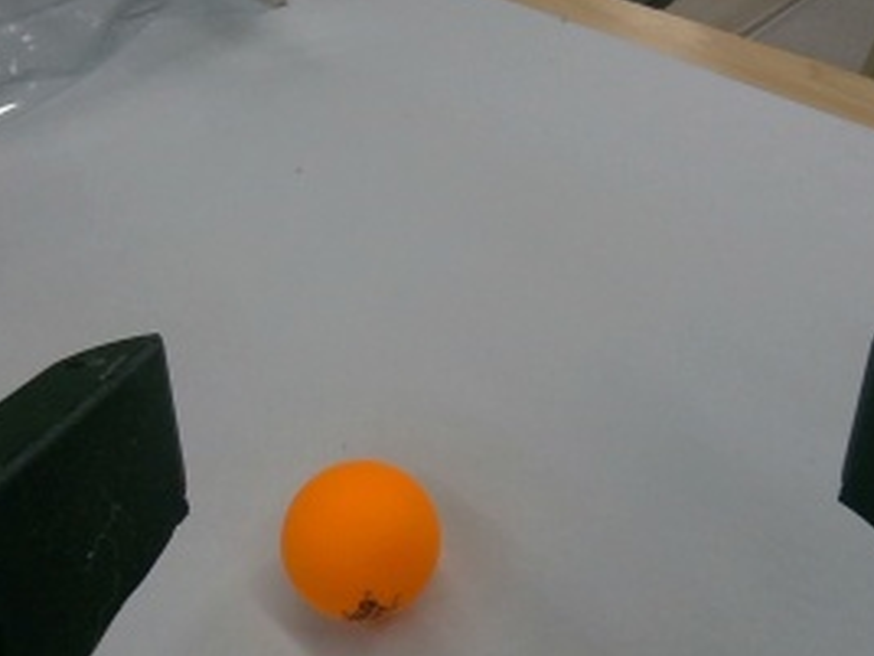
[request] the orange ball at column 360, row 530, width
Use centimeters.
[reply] ~3.8 cm
